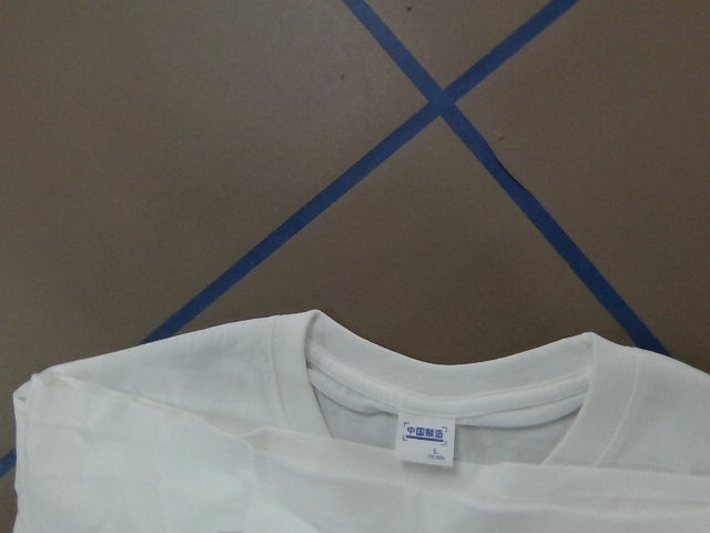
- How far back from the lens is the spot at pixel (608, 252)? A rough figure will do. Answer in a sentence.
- I'd estimate 27 centimetres.
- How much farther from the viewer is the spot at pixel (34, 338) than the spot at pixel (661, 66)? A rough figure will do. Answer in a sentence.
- The spot at pixel (34, 338) sits 6 centimetres further back.
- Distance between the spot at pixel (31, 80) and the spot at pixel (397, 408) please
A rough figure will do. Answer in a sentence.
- That's roughly 33 centimetres.
